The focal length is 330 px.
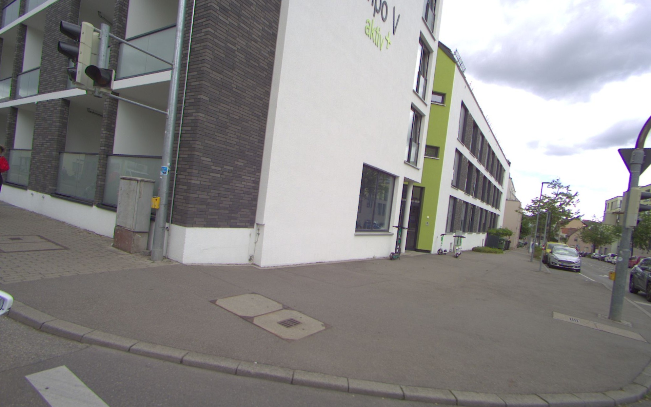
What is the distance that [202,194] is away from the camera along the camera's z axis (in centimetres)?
621

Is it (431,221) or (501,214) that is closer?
(431,221)

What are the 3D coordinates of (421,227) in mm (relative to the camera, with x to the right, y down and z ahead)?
(5326, 779, 18793)

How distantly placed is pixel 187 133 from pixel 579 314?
939 cm

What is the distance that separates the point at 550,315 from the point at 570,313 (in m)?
1.02

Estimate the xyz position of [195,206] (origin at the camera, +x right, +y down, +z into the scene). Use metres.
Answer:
(-2.40, -0.11, 6.13)

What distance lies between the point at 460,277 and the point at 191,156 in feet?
28.7

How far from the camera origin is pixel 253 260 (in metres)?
7.52

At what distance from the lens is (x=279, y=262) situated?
25.9ft

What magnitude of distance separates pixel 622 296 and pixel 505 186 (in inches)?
1680

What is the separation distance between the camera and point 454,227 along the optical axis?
22851 mm

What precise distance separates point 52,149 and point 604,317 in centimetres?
1518

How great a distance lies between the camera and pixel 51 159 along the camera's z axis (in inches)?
378

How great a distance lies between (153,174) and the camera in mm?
6900

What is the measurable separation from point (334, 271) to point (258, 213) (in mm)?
2302

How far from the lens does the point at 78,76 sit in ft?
15.3

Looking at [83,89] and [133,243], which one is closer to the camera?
[83,89]

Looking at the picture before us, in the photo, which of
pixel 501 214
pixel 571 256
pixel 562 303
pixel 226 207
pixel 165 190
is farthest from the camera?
pixel 501 214

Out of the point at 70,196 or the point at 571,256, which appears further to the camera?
the point at 571,256

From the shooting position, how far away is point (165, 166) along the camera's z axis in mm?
5963

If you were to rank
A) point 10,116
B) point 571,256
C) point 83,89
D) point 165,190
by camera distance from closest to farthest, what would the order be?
point 83,89 < point 165,190 < point 10,116 < point 571,256

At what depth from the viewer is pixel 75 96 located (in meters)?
9.08

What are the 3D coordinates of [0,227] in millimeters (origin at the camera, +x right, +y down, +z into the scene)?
(-7106, 312, 7273)
